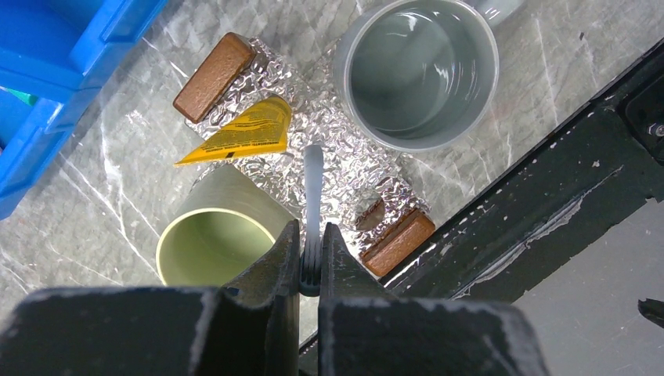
Prompt: Check whether the spot at pixel (258, 218) lies at a greater depth than the spot at pixel (636, 128). Write 1 for yes and 0 for no.
Response: 0

Prompt: Check whether the spot at pixel (448, 236) lies at a greater depth than the spot at pixel (511, 45). Write 1 for yes and 0 for no.
Response: 1

Prompt: Estimate the distance between the camera and the spot at pixel (634, 252). Answer in a sentence.
Response: I'd estimate 0.342 m.

Prompt: How much distance separates the camera from the spot at pixel (572, 319)? Answer in a sentence.
Response: I'd say 0.371 m.

Prompt: Is the spot at pixel (551, 232) nearer than 0.7 m to the camera or not? Write 1 for yes and 0 for no.
Response: 1

Prompt: Determine the distance from the spot at pixel (636, 128) to the spot at pixel (258, 218). Answer in a sentence.
Response: They're about 0.328 m apart.

